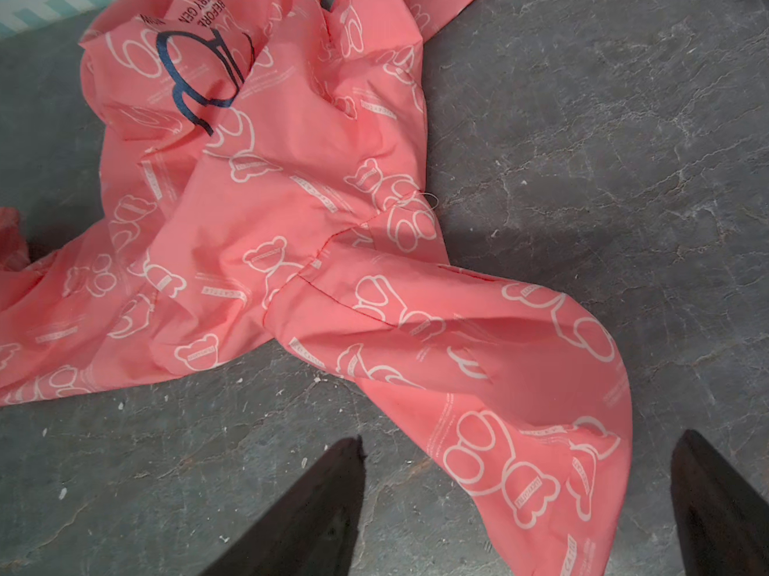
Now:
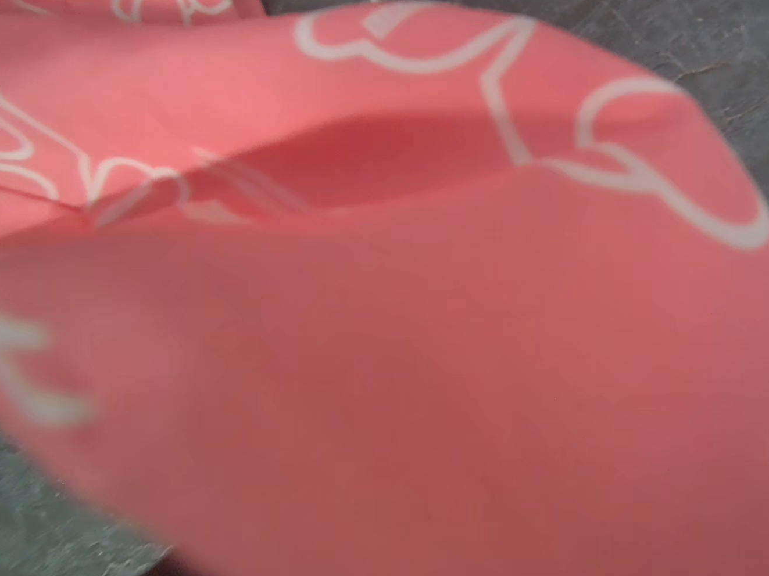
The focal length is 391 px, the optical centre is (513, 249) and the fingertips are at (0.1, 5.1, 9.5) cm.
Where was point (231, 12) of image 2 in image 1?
[435, 239]
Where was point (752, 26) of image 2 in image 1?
[656, 272]
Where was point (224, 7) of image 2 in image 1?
[433, 237]
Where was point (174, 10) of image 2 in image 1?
[411, 236]
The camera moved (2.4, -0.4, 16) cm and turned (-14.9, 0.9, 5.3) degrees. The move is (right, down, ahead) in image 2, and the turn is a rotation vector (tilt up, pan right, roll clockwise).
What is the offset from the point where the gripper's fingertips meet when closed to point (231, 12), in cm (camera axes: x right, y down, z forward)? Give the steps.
In image 1: (435, 239)
Lens distortion: small
Without the rotation = (435, 239) rotated by (14.9, -0.9, -5.3) degrees = (420, 142)
Shift in x = 420 − 231 = 189 px
Pixels from centre = 420 − 513 = -93 px
Depth = (focal length × move right − pixels from centre × move ahead) ÷ shift = (391 × 2.4 − (-93) × 16) ÷ 189 = (938.4 − (-1488)) ÷ 189 = 2426.4 ÷ 189 = 12.8 cm
Right of the camera ≈ -9.2 cm
Down from the camera ≈ -7.2 cm
Offset = (right, down, depth) − fingertips = (-9.2, -7.2, 12.8) − (0.1, 5.1, 9.5) = (-9.3, -12.3, 3.3) cm
Is that point where the fingertips would close? no
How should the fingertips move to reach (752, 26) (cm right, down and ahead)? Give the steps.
In image 1: (656, 272)
Lens distortion: small, but non-square pixels can throw off triangulation
Depth ≈ 11.9 cm
Right of the camera ≈ 7.3 cm
Down from the camera ≈ -6.4 cm
Offset = (right, down, depth) − fingertips = (7.3, -6.4, 11.9) − (0.1, 5.1, 9.5) = (7.2, -11.5, 2.4) cm
Is that point where the fingertips would close? no
